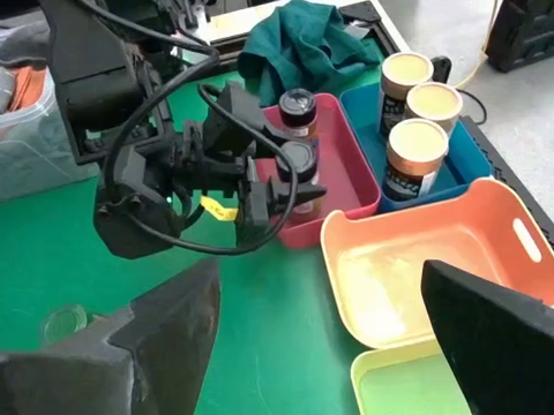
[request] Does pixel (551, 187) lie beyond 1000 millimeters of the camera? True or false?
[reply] True.
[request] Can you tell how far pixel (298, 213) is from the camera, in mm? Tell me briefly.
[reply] Approximately 446 millimeters.
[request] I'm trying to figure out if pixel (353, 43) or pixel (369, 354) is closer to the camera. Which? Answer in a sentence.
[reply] The closer one is pixel (369, 354).
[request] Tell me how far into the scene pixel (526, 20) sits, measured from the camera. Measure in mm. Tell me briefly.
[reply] 1539 millimeters.
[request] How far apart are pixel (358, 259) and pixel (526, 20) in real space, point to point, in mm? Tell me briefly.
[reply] ~1683 millimeters
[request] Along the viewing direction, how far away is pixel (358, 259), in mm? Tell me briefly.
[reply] Roughly 439 millimeters from the viewpoint.
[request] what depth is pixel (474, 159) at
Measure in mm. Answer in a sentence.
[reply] It's roughly 428 millimeters from the lens.
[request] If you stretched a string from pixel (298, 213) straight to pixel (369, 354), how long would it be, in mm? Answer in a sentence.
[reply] They're about 180 millimeters apart.
